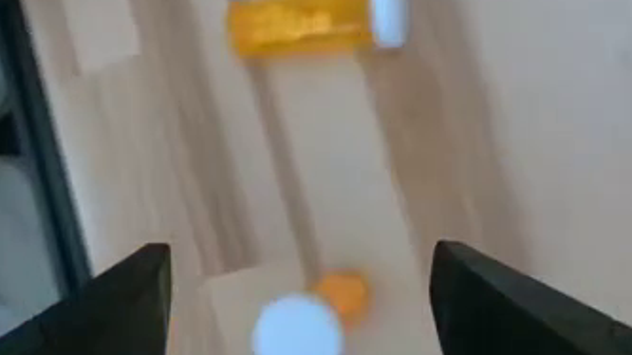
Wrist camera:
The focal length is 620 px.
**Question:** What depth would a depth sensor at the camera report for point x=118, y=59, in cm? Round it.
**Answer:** 26 cm

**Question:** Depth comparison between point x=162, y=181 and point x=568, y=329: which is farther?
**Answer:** Point x=162, y=181

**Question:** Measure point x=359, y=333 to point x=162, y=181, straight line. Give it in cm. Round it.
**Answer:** 10 cm

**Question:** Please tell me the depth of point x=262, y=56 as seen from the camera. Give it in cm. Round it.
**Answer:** 24 cm

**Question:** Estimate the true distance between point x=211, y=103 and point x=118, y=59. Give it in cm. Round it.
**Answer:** 5 cm

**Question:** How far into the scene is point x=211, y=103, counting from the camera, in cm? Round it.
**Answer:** 25 cm

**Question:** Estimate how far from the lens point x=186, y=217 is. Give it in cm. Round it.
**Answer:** 26 cm

